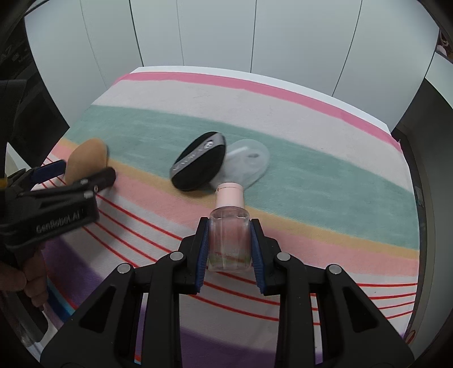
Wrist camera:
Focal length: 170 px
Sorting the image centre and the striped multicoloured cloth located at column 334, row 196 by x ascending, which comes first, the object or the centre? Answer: the centre
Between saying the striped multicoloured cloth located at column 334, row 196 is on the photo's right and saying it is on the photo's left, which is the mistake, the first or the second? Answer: the second
